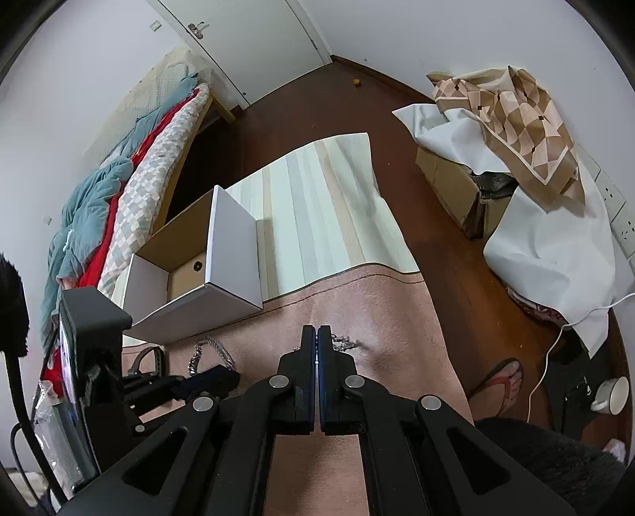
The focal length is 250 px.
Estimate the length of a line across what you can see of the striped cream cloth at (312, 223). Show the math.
Actual size ≈ 15.9 cm
Opposite edges: (257, 242), (384, 200)
Size in the image = √((384 − 257)² + (242 − 200)²) = 134 px
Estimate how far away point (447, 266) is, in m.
0.584
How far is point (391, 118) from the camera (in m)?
0.939
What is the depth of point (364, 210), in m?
0.243
